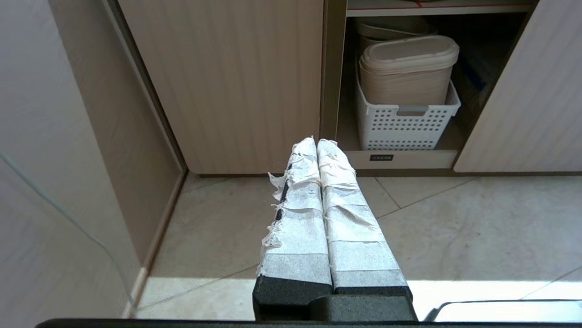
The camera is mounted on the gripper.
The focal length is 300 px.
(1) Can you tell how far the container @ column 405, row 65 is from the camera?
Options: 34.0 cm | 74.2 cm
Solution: 74.2 cm
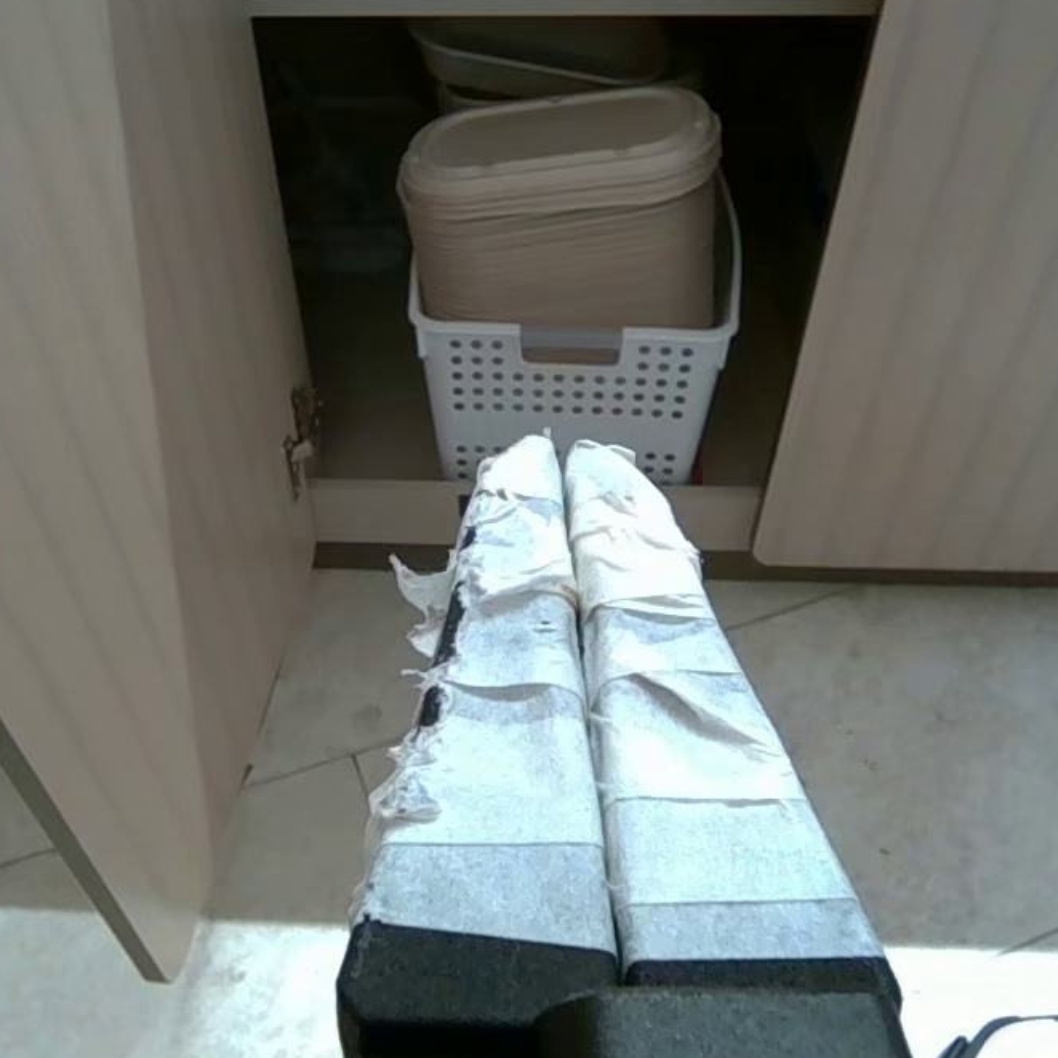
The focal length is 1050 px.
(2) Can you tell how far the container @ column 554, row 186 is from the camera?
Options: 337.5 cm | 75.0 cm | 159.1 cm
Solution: 75.0 cm
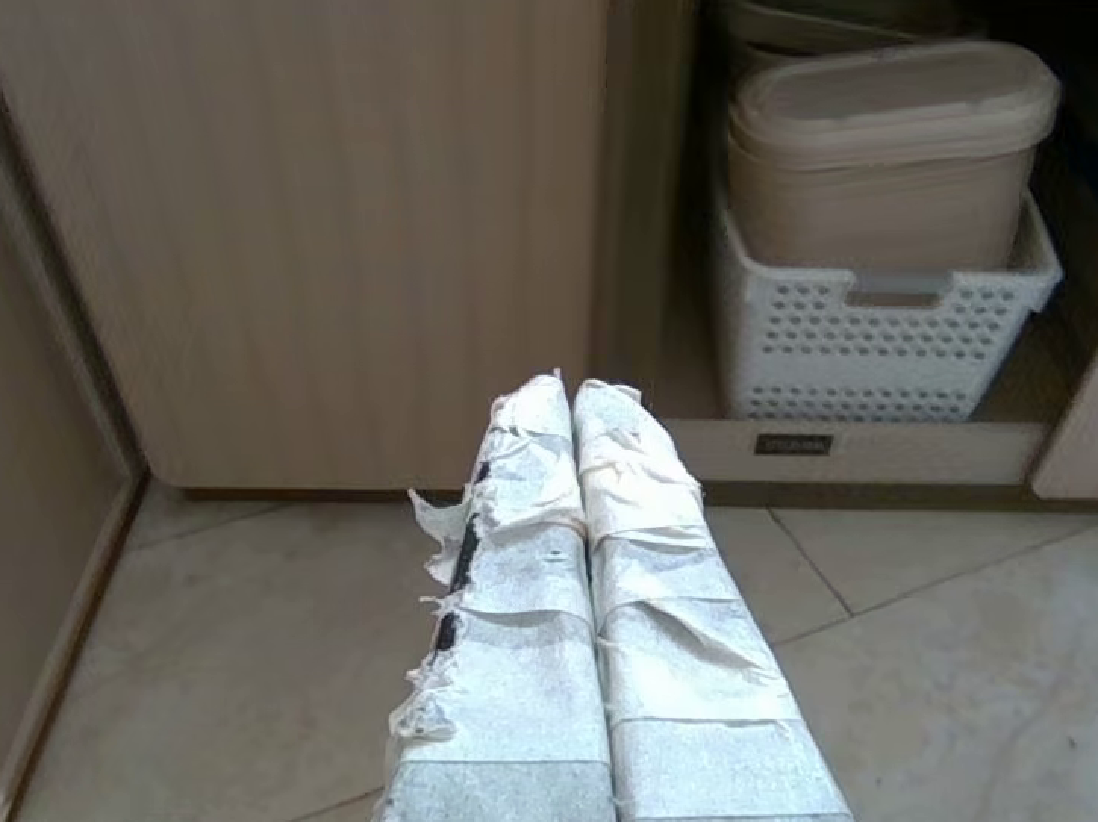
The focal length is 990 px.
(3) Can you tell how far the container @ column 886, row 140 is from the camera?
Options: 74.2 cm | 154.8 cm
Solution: 74.2 cm
